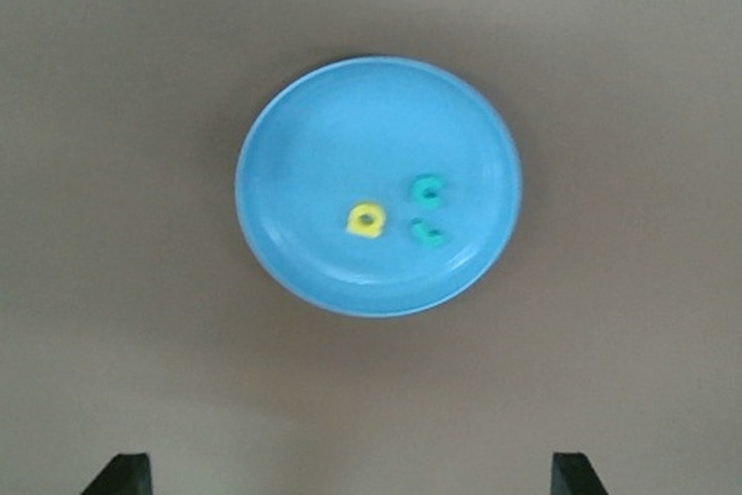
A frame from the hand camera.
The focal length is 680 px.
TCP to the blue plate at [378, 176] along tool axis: 33.8 cm
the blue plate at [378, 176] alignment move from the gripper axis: left: 0.4 cm and up: 5.8 cm
